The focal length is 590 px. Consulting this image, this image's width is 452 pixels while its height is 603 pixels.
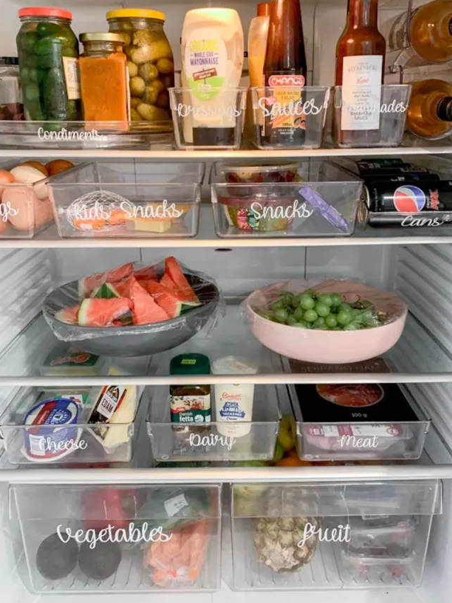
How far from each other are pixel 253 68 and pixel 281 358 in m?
0.62

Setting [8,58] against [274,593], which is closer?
[8,58]

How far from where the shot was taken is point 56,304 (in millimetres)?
1288

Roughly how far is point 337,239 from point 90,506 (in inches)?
29.7

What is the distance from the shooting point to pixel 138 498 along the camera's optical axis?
4.09ft

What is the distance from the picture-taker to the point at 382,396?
1.29 metres

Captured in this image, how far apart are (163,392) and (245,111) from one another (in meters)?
0.66

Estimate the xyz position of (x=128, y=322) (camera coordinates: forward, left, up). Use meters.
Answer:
(1.19, 0.20, -0.04)

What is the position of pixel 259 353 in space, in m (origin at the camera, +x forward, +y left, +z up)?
(1.36, -0.08, -0.12)

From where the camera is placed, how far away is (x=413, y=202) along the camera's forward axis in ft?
3.43

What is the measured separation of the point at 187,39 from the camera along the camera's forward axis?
3.29ft

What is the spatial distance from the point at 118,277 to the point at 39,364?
291 millimetres

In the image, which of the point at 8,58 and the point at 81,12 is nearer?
the point at 8,58

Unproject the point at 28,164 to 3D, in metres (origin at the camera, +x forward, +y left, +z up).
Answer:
(1.16, 0.39, 0.27)

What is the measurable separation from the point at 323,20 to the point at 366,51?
1.43ft

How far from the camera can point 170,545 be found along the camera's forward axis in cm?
125

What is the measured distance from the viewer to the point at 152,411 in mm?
1307

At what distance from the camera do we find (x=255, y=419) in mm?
1278

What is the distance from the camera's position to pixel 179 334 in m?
1.22

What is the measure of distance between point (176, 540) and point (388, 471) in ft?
1.54
